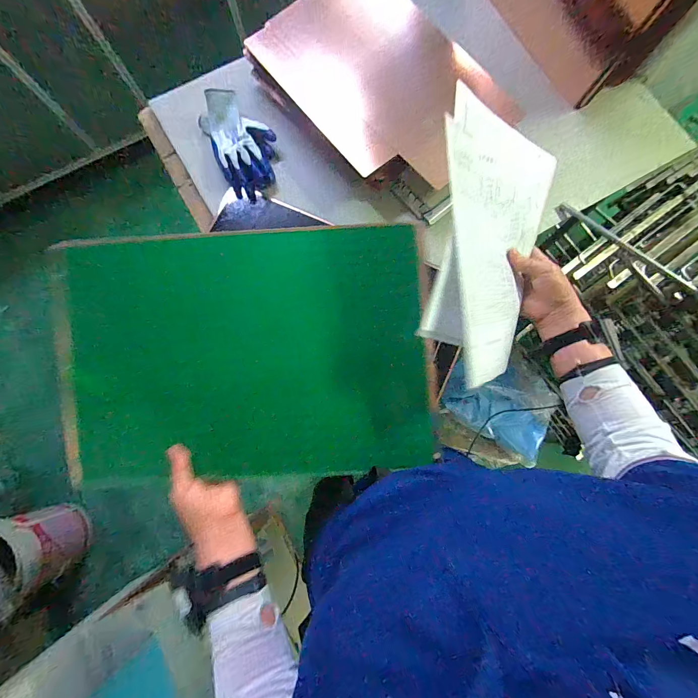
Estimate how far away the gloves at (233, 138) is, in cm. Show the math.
Opposite edges: (211, 88), (266, 191)
True size ≈ 24.9 cm
Size in pixels = √((266 − 211)² + (191 − 88)²) = 117 px
Focal length ≈ 330 px
Depth = focal length × true size ÷ size in pixels = 330 × 24.9 ÷ 117 = 70.2 cm
